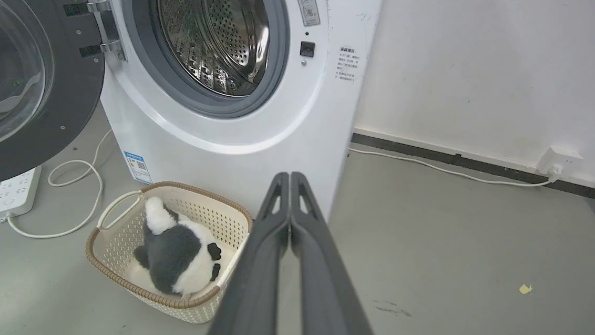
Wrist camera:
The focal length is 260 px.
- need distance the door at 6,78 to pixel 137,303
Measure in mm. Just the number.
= 480
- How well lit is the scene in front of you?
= Brightly and evenly lit.
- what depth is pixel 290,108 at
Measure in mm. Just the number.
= 480
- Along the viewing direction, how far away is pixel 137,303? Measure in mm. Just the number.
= 538
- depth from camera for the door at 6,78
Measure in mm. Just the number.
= 343
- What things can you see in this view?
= I can see a washing machine, a basket with a black and white plush toy in it, a power strip, white cables, a wall socket and my gripper.
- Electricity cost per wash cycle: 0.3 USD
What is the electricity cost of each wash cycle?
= Each wash cycle costs 0.3 USD in electricity.
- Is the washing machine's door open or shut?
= The washing machine's door is open.
